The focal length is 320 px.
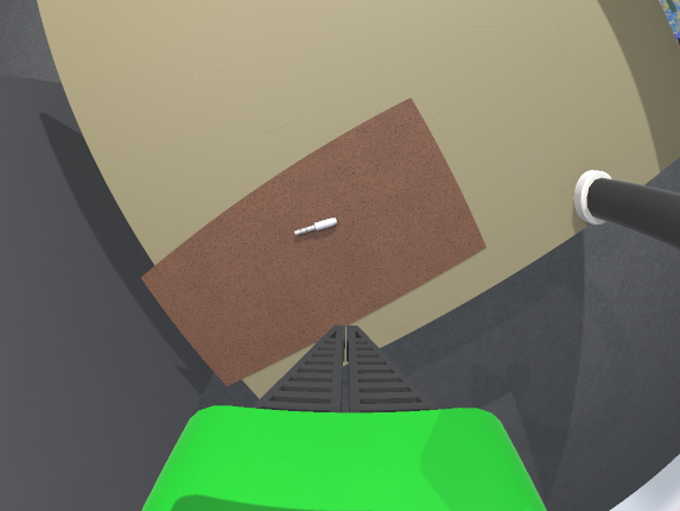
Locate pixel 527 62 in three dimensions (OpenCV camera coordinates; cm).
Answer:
(27.5, -29.1, 36.4)

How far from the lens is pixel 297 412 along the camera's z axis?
0.08m

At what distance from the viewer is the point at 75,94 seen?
0.37 metres

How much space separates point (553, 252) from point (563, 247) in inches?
2.03

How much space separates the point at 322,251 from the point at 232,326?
19.0 cm

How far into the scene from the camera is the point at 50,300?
1.445 ft

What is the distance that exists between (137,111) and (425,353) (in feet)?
3.93

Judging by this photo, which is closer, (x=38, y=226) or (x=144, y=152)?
(x=144, y=152)

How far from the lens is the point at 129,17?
339 millimetres

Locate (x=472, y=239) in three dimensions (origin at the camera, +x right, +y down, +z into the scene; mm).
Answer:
(193, -24, 441)

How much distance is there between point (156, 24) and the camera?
34.8 centimetres

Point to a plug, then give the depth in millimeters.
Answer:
[317,226], 427 millimeters

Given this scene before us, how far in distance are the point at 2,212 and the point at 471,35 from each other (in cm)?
87.6

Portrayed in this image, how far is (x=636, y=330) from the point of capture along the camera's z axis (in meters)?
1.20

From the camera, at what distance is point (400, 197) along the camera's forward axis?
426mm

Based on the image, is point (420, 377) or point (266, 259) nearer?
point (266, 259)

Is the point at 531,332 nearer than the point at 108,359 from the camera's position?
No

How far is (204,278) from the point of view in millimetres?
460
